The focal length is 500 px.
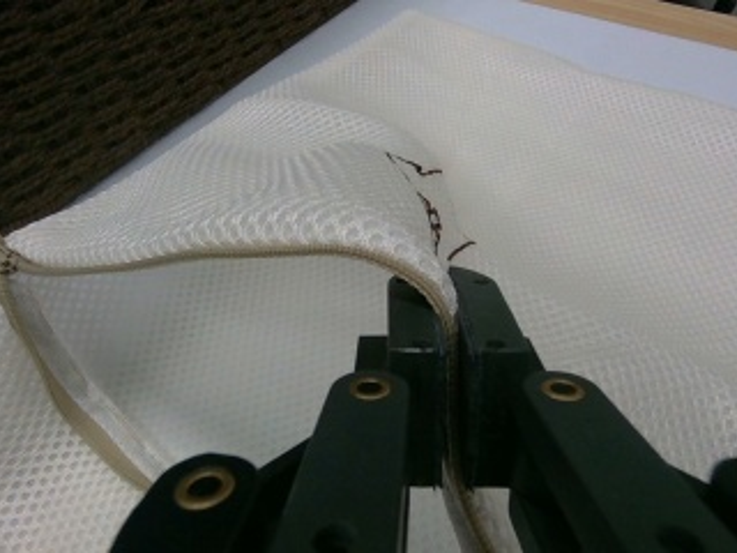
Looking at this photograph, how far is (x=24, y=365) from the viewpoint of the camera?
167 mm

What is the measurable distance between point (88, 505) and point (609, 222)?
0.224 m

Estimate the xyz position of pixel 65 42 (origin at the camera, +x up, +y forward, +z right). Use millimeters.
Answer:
(107, 234, -137)

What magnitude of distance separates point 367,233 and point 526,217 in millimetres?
149

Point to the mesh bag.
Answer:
[643,197]

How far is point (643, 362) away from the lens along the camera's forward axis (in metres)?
0.171

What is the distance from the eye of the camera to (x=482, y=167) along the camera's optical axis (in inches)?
9.80

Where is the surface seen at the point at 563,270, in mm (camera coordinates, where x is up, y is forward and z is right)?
(2, 205, 82)

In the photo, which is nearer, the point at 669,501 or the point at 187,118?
the point at 669,501

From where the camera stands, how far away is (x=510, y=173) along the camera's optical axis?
0.244m

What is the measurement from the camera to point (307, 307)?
20.0 centimetres

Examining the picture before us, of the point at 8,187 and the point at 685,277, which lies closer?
the point at 685,277

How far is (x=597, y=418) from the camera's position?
63 mm

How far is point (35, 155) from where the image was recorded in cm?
24.4

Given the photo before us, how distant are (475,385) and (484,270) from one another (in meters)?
0.131

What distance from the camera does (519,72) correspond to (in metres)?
0.289

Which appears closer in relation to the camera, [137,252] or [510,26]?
[137,252]

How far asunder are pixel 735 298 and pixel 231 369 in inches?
7.73
